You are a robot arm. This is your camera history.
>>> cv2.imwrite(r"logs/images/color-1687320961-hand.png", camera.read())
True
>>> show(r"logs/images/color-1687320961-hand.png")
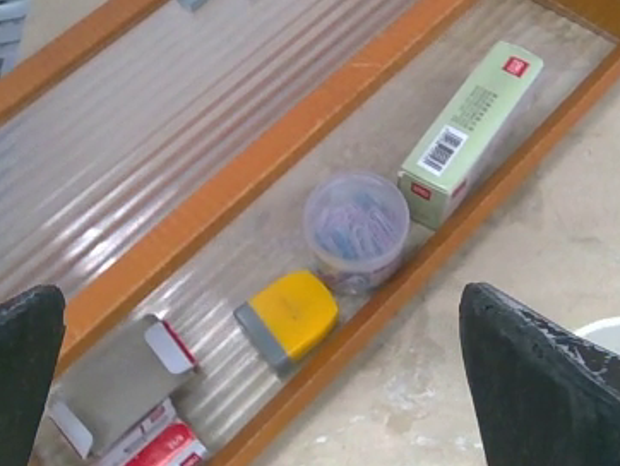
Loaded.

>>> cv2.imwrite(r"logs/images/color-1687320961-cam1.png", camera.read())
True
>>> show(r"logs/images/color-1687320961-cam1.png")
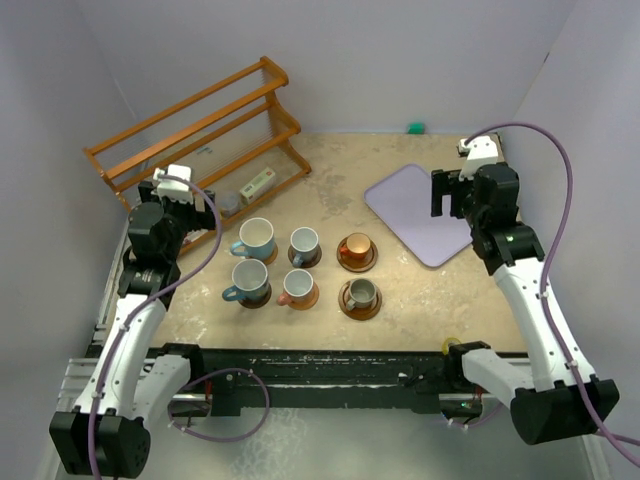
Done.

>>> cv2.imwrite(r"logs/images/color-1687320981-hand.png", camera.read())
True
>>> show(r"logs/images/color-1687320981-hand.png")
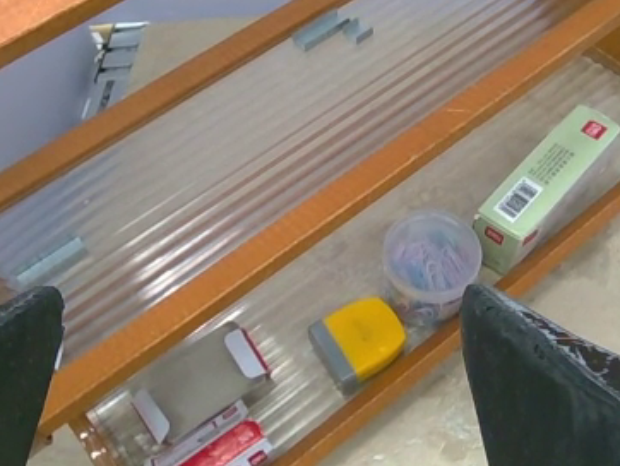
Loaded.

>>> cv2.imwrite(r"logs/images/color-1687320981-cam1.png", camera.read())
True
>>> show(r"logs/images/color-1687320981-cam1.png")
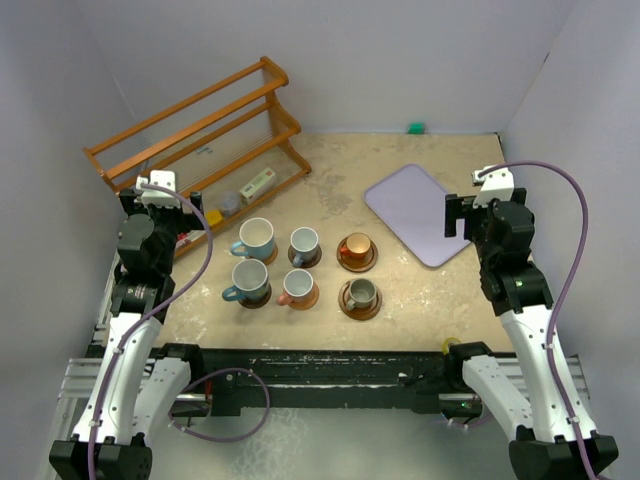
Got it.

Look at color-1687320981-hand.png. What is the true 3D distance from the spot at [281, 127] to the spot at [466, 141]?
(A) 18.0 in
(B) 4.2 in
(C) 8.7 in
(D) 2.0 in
C
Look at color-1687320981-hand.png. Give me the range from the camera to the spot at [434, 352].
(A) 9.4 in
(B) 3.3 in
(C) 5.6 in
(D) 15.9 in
D
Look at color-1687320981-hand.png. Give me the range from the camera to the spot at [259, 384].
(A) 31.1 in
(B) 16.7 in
B
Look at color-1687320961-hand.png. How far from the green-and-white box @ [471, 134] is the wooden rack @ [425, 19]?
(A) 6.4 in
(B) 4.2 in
B
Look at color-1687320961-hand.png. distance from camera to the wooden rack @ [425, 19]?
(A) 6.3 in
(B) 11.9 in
B
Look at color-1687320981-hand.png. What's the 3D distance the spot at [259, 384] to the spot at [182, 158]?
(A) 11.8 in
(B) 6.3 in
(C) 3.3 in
B
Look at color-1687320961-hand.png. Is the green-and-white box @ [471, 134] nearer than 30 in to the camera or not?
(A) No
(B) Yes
B
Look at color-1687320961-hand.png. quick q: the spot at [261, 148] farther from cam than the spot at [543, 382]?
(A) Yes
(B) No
A
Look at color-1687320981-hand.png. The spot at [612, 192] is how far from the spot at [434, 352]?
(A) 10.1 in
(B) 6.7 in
B
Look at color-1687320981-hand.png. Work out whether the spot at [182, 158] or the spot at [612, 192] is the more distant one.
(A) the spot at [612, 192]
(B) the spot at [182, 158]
A
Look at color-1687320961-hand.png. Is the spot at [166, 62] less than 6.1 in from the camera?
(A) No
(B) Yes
A
